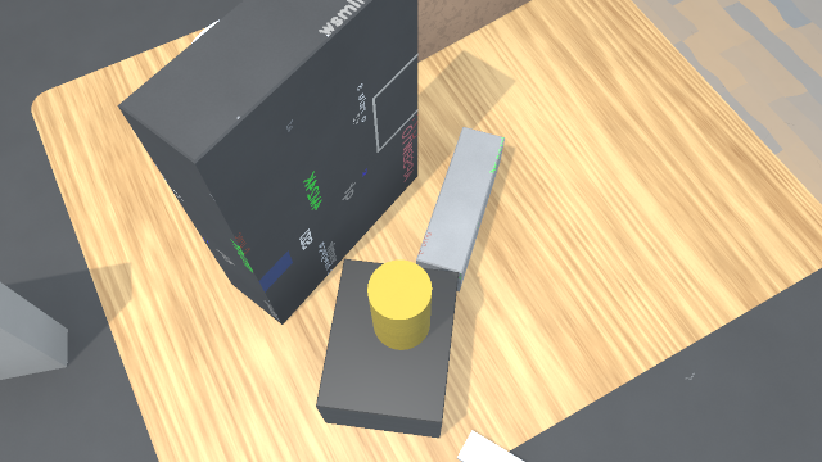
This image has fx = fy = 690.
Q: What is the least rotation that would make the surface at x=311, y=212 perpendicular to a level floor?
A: 0°.
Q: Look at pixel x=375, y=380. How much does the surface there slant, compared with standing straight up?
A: 90°.
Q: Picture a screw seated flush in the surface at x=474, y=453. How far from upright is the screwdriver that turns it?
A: 0°.
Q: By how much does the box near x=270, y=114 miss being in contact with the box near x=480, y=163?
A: 2.0 cm.
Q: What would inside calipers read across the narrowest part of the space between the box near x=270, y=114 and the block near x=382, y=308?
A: 1.5 cm.
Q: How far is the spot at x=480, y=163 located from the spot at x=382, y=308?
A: 13.8 cm.
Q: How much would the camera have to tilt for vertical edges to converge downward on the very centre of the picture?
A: 26°.
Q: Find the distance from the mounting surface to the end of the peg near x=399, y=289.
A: 4.6 cm.
